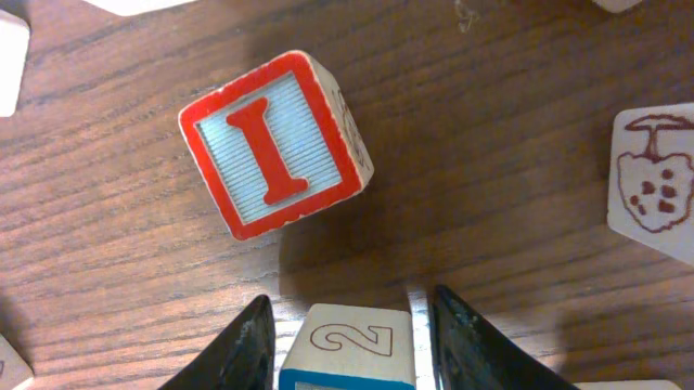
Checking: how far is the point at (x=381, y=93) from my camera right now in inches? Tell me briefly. Maybe 3.6 inches.
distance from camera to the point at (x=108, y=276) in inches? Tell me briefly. That's 4.5 inches.
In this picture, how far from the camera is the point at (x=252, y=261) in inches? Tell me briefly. That's 4.2 inches.
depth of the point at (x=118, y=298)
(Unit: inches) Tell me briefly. That's 4.6 inches.
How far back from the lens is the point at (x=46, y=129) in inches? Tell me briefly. About 4.3 inches from the camera.
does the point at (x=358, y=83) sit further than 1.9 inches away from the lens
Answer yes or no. yes
